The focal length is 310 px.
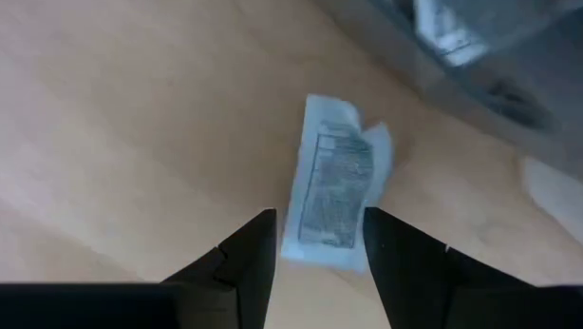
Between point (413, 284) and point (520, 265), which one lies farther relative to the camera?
point (520, 265)

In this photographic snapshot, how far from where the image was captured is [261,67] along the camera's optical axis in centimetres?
10.5

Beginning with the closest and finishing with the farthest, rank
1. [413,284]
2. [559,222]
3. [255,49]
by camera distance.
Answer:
[413,284]
[255,49]
[559,222]

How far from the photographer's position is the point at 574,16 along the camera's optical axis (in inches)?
3.89

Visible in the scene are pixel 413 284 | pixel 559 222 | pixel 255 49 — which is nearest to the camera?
pixel 413 284

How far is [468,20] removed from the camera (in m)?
0.094

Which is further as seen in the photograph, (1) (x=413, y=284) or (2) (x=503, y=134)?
(2) (x=503, y=134)

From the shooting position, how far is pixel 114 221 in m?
0.117

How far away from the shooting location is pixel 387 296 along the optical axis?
0.280 ft

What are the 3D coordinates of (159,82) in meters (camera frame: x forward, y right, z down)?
(0.105, -0.045, -0.028)

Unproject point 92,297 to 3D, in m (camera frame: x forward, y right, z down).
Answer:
(0.035, -0.023, 0.015)

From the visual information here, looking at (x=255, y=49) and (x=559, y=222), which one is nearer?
(x=255, y=49)

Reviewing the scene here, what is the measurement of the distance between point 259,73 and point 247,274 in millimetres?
69

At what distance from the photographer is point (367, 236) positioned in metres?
0.102

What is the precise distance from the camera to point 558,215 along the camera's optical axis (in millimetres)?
126

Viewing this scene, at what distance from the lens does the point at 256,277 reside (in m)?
0.071

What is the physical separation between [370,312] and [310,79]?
104 millimetres

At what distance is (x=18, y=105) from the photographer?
104 millimetres

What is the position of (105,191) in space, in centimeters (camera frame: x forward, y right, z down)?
(11.4, -7.0, 1.0)

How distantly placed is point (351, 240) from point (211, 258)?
2.81 inches

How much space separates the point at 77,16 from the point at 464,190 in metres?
0.151

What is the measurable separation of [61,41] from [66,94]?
0.67 inches

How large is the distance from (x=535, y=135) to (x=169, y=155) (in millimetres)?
135
